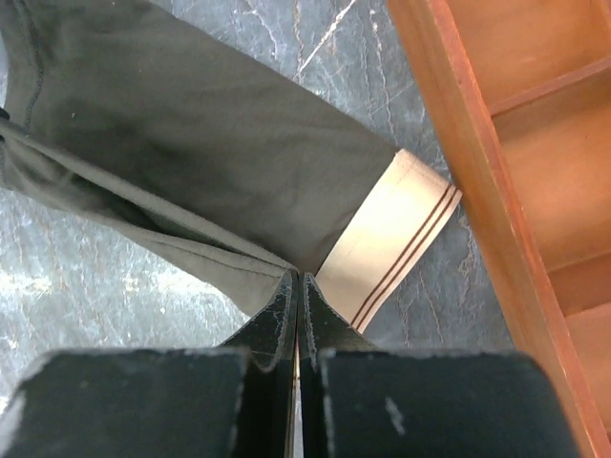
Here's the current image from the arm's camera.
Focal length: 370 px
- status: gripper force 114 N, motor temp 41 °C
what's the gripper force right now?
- the gripper force is 114 N.
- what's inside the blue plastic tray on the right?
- it's brown and wooden, not blue plastic, and the part in view looks empty
- I'd like to know which is nearer the camera: the surface at <267, 431> or the brown wooden compartment tray at <477, 181>.
- the surface at <267, 431>
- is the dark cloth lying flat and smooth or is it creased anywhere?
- it's partly flat, but it's bunched into creases along one side.
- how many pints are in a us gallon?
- there are 8 us pints in a us gallon.
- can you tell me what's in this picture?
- a black two-fingered gripper is over a dark greenish-grey piece of fabric with a striped cream band, lying on a grey marbled surface next to a brown wooden tray with compartments.
- From this vantage point, how far off is the cream waistband at <391, 234>?
- around 17 centimeters
- camera to the surface at <107, 42> distance pls
- around 19 centimeters
